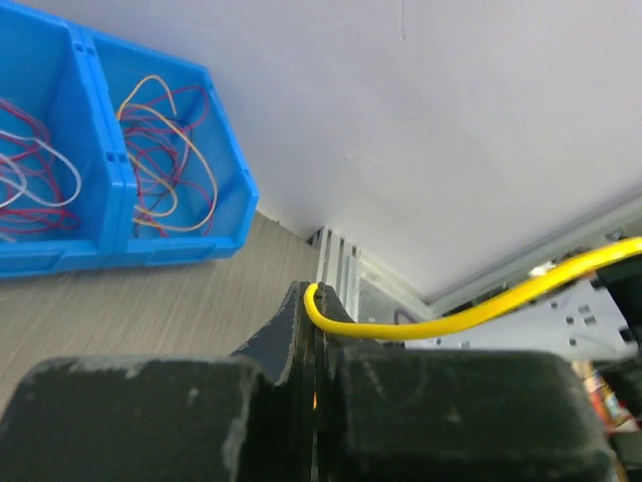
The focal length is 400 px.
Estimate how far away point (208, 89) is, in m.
0.498
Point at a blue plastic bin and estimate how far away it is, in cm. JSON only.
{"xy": [125, 62], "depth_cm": 44.6}
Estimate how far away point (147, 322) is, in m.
0.407
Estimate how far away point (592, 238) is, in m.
0.636
